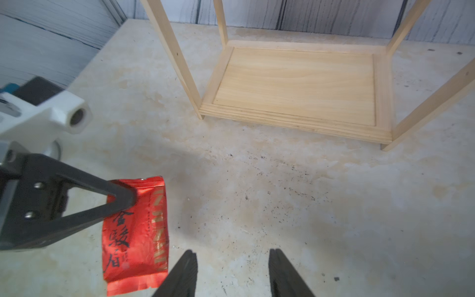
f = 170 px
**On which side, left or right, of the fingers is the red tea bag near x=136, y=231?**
left

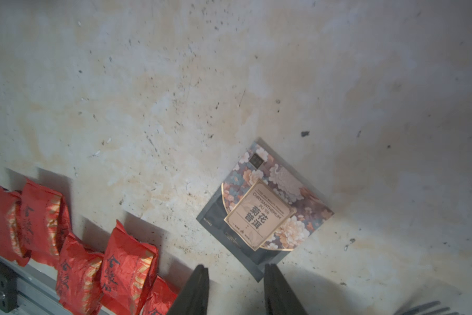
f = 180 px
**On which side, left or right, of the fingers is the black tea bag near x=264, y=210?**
right

